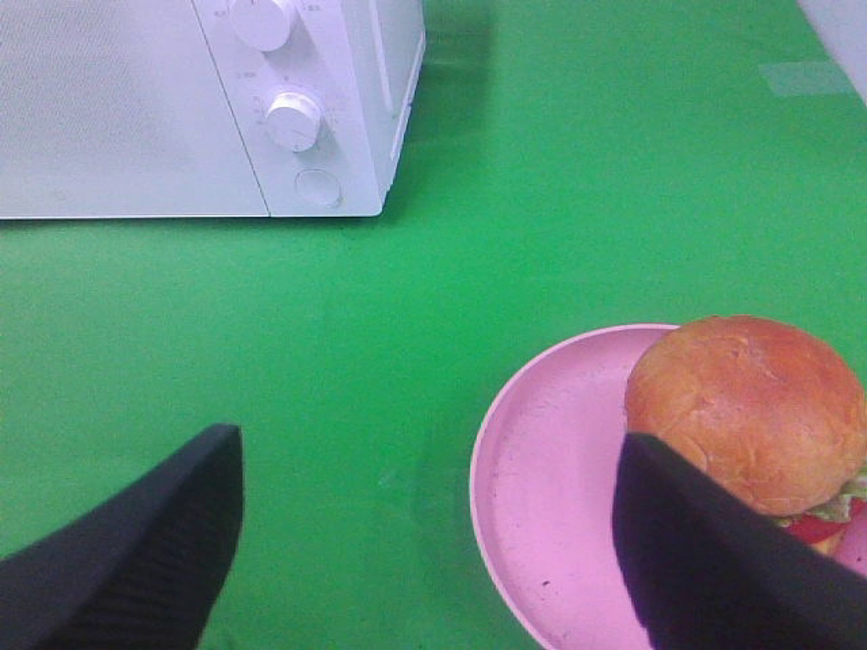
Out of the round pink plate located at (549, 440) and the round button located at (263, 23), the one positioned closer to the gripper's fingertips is the round pink plate.
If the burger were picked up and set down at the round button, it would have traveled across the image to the left.
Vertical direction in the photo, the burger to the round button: up.
